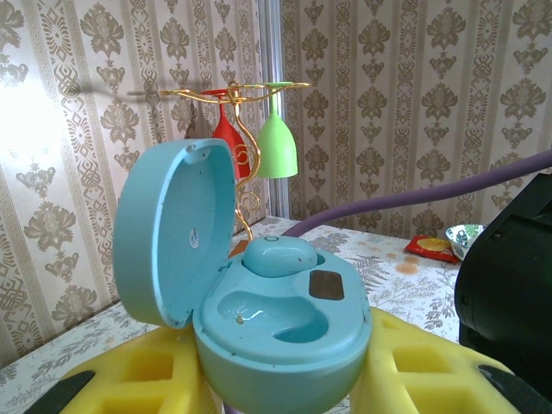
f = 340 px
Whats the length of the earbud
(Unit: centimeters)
2.0 cm
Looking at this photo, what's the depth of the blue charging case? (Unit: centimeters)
7.7 cm
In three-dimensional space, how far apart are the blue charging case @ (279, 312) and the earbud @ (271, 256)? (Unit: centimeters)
1.7 cm
